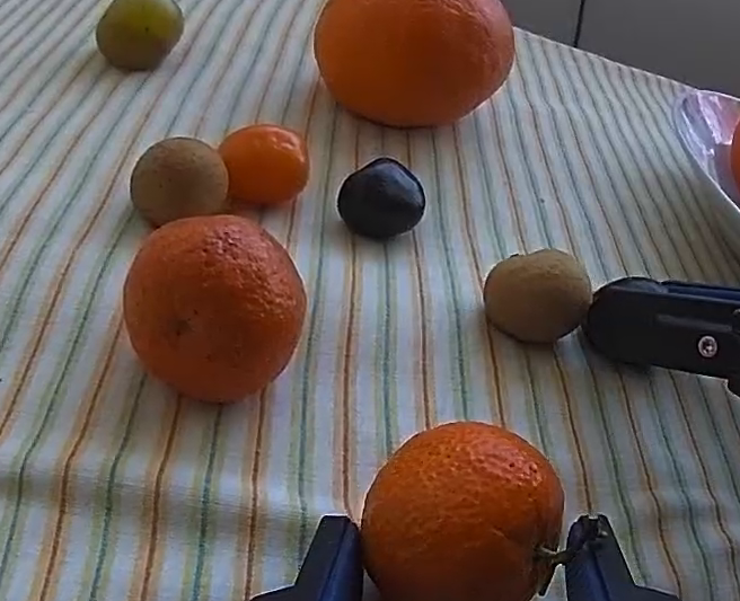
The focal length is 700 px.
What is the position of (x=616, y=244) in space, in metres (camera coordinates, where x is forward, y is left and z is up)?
(0.233, -0.086, 0.021)

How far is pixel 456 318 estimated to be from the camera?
0.181m

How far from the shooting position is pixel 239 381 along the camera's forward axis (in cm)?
13.9

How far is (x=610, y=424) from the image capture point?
0.546ft

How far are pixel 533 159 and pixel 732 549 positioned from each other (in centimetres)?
16.8

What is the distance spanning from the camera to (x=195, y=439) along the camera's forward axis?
0.138 metres

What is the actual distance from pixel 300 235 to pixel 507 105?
13.8 cm

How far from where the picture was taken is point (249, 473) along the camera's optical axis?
13.5cm

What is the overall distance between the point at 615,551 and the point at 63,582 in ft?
0.313

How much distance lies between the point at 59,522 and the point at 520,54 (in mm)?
311

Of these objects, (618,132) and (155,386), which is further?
(618,132)

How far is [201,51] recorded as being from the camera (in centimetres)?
26.6

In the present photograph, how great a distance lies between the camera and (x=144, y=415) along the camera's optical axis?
0.140 m

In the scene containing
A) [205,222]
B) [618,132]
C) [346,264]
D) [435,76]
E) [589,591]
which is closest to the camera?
[589,591]

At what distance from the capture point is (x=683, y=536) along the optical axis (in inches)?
5.69

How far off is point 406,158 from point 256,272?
12.0 centimetres

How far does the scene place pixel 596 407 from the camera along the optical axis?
16.9 centimetres

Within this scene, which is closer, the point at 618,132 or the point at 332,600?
the point at 332,600

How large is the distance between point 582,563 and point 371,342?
0.277 ft

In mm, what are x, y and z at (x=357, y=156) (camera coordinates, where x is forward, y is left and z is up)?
(234, 5, 49)

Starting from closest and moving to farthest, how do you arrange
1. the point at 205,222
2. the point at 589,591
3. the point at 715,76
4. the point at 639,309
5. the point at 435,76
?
1. the point at 589,591
2. the point at 205,222
3. the point at 639,309
4. the point at 435,76
5. the point at 715,76

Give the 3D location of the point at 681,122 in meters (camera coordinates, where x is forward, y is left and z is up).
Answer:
(0.249, -0.121, 0.073)
